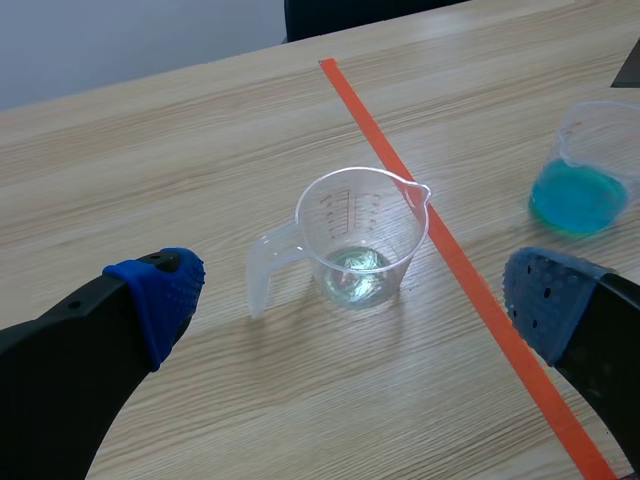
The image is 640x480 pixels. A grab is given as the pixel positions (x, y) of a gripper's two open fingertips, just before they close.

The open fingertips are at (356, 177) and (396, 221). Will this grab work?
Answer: No

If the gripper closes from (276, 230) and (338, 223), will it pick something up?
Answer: Yes

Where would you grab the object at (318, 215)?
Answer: [[348, 309], [357, 264]]

